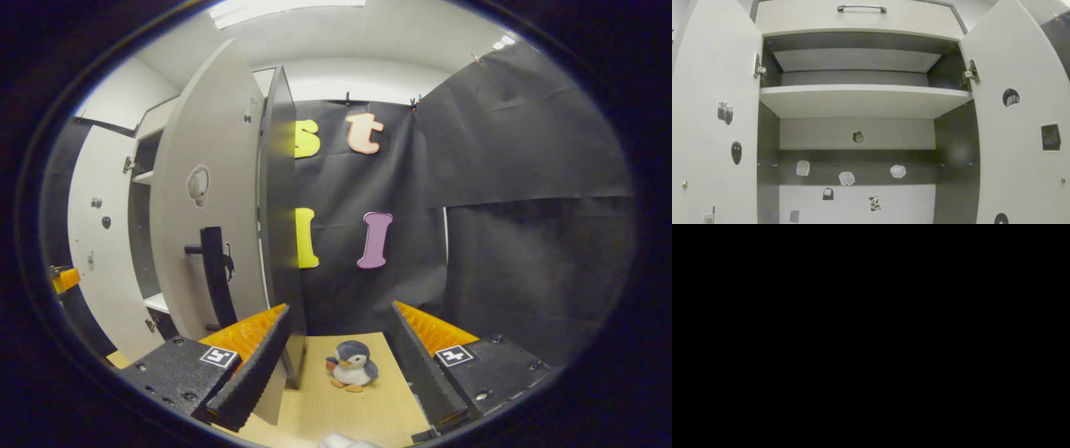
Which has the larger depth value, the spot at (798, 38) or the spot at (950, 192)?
the spot at (950, 192)

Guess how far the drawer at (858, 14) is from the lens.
0.490 metres

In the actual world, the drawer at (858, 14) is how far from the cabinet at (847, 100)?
0.235 metres

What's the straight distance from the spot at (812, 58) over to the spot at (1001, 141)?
0.511 metres

